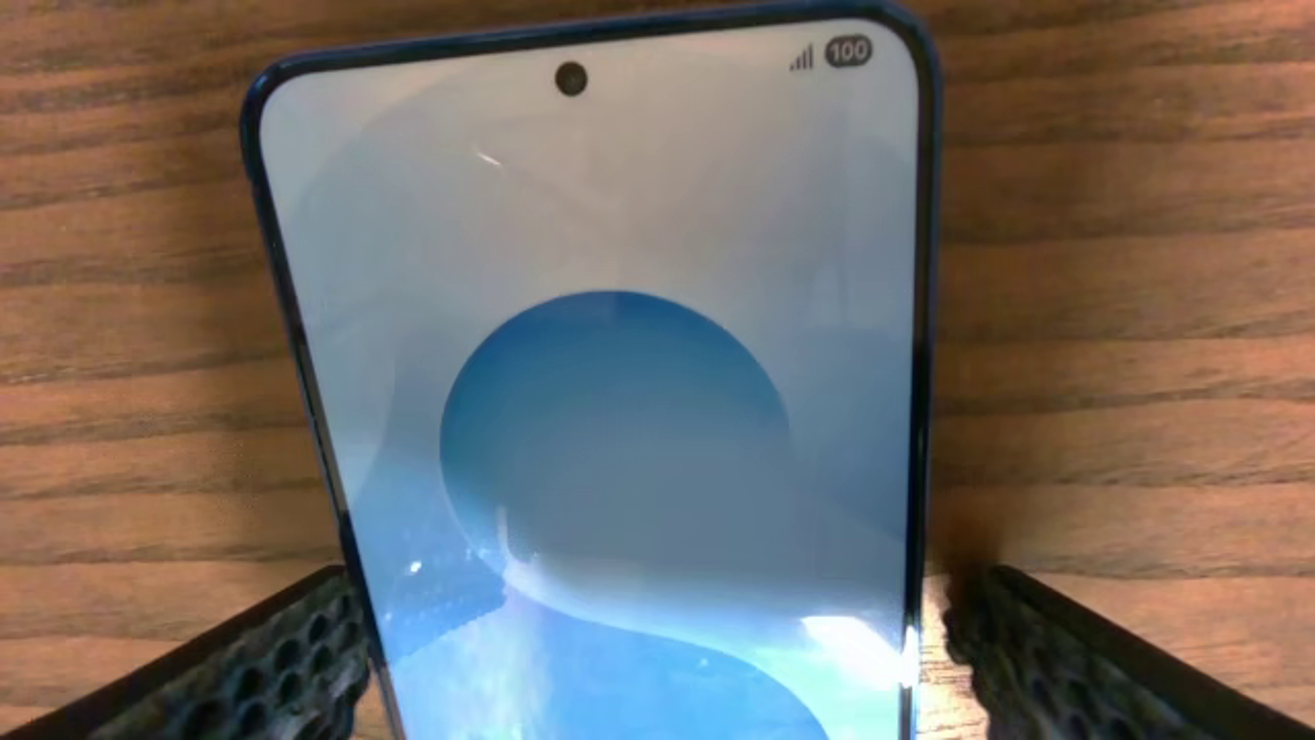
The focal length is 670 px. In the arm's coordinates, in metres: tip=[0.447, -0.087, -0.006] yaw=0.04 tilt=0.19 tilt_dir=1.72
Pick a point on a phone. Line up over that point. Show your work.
Phone: at (600, 212)
Spot straight below the gripper: (655, 607)
Gap right in the picture ≈ -0.006 m
Gap up in the picture ≈ 0.055 m
Picture right, in the arm's axes = (cos(yaw), sin(yaw)) = (cos(0.04), sin(0.04)) = (0.999, 0.040)
Picture up, in the arm's axes = (-sin(yaw), cos(yaw)) = (-0.040, 0.999)
Move = gap right × picture right + gap up × picture up = -0.006 × (0.999, 0.040) + 0.055 × (-0.040, 0.999) = (-0.008, 0.055) m
Target = tip + move = (0.447, -0.087) + (-0.008, 0.055) = (0.439, -0.032) m
Distance to move = √((-0.008)² + 0.055²) = 0.056 m
Lined up already (within 0.02 m)? 0.056 ≥ 0.02, so no
